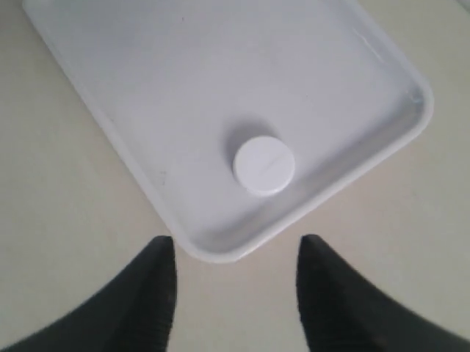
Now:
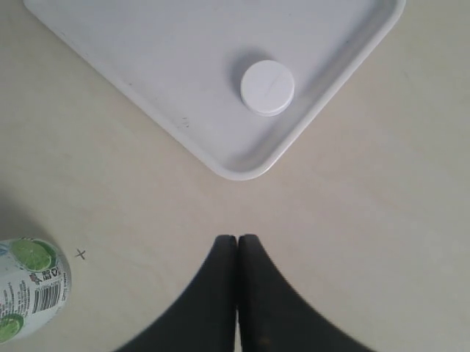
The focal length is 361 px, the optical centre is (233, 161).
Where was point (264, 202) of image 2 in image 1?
[226, 295]
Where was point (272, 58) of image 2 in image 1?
[277, 136]
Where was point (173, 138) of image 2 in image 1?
[144, 191]
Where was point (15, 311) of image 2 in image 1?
out of view
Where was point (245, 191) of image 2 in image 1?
[208, 276]
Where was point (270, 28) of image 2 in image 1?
[283, 104]
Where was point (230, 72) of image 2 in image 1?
[228, 138]
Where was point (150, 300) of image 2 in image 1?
out of view
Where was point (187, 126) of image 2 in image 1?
[164, 182]
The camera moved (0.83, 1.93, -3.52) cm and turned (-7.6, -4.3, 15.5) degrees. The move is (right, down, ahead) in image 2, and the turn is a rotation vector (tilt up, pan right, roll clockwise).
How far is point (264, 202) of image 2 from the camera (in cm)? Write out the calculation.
In image 1: (226, 295)
Lens distortion: small
With the camera's turn undone = (226, 295) rotated by (7.6, 4.3, -15.5) degrees = (281, 237)
Parallax in y = 237 − 202 = 35 px
Pixels from centre = 237 − 161 = 76 px
Depth = (focal length × move down − pixels from centre × move ahead) / parallax = (361 × 1.93 − 76 × (-3.52)) / 35 = (696.73 − (-267.52)) / 35 = 964.25 / 35 = 27.6 cm
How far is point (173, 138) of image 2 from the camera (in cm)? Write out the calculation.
In image 1: (144, 191)
Lens distortion: small
With the camera's turn undone = (144, 191) rotated by (7.6, 4.3, -15.5) degrees = (177, 162)
Parallax in y = 162 − 138 = 24 px
Pixels from centre = 162 − 161 = 1 px
Depth = (focal length × move down − pixels from centre × move ahead) / parallax = (361 × 1.93 − 1 × (-3.52)) / 24 = (696.73 − (-3.52)) / 24 = 700.25 / 24 = 29.2 cm
